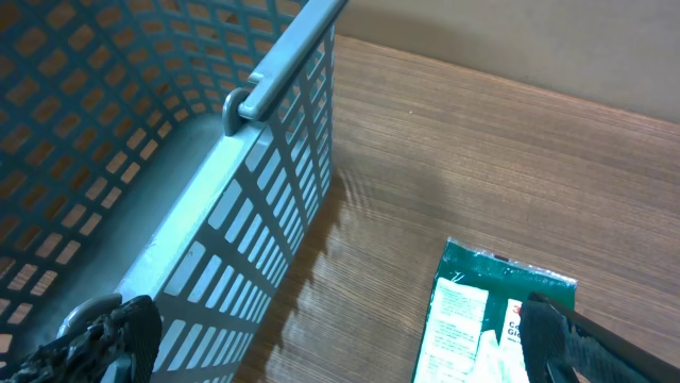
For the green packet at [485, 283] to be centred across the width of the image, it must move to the left.
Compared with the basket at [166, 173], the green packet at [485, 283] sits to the right in the photo.
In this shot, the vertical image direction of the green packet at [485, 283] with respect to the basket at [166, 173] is down.
